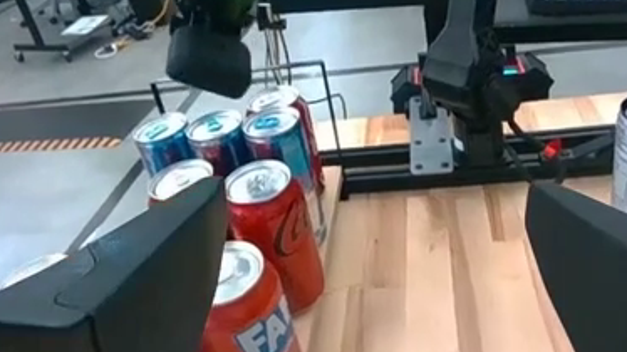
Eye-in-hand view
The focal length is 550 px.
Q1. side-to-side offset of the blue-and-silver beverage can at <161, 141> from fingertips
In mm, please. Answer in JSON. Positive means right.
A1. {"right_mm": -162}

